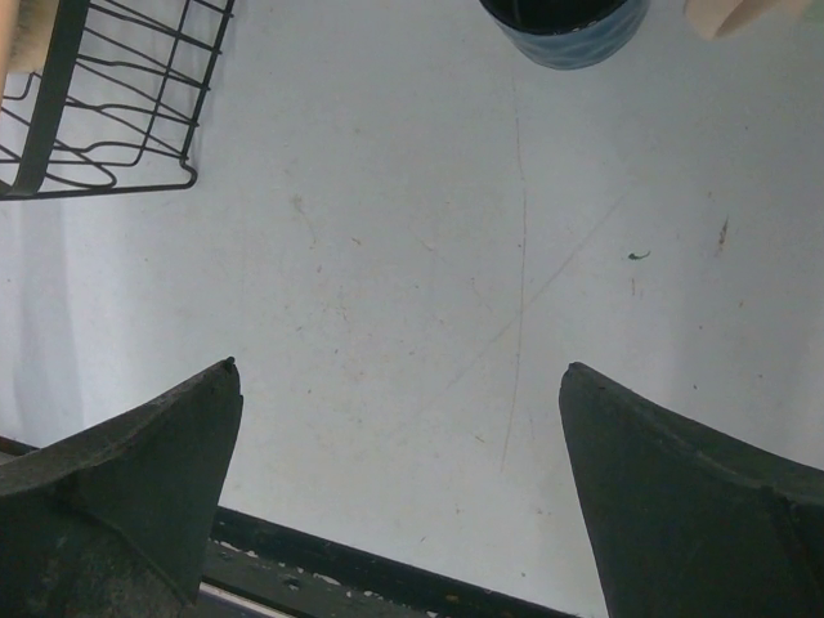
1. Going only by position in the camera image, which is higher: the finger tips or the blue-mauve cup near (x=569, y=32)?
the blue-mauve cup near (x=569, y=32)
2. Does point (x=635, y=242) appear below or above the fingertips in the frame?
above
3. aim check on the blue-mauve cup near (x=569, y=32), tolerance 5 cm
no
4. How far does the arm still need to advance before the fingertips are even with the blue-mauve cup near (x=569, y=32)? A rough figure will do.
18 cm
